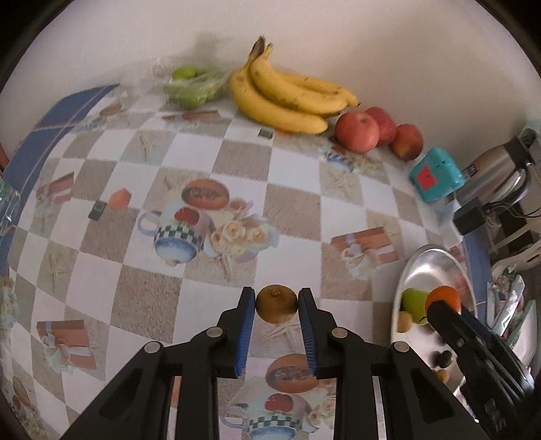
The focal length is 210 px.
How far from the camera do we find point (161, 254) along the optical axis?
17.7 cm

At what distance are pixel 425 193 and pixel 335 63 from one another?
0.977 ft

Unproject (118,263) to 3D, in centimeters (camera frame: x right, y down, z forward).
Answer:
(-15.3, 2.4, 16.1)

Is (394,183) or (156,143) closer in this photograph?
(156,143)

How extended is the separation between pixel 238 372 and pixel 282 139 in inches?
11.21

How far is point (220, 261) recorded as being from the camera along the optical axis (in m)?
0.189

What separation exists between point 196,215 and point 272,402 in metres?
0.196

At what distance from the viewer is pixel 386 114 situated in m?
0.305

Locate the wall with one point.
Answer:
(389,41)

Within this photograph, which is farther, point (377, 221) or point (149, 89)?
point (149, 89)

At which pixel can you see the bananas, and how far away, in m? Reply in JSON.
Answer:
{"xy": [287, 97], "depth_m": 0.247}

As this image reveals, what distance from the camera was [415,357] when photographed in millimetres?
57

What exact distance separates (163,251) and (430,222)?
1.339 feet

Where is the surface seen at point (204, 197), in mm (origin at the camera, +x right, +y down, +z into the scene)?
(-75, -43, 211)

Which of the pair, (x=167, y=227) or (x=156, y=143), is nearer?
(x=167, y=227)

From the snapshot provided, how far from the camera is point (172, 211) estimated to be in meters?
0.196

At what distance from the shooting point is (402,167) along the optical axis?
1.116ft

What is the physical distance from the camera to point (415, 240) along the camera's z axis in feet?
0.864

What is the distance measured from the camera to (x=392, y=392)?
0.051 m
